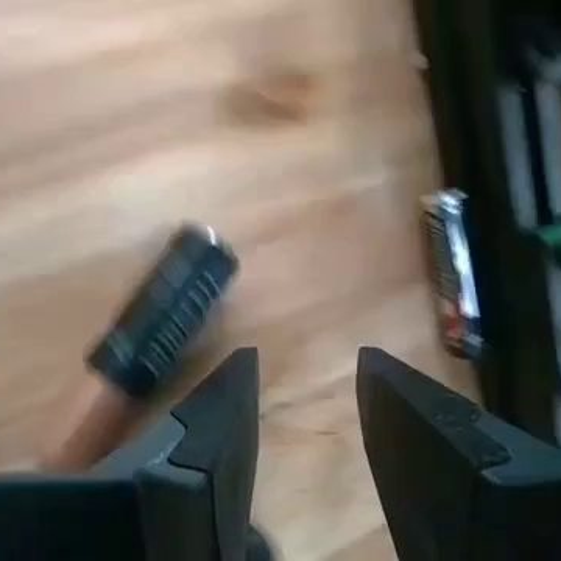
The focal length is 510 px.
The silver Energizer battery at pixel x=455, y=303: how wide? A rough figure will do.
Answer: around 1 cm
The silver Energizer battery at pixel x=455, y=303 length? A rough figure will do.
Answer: around 5 cm
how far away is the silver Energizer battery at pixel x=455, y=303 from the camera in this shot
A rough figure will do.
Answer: around 13 cm
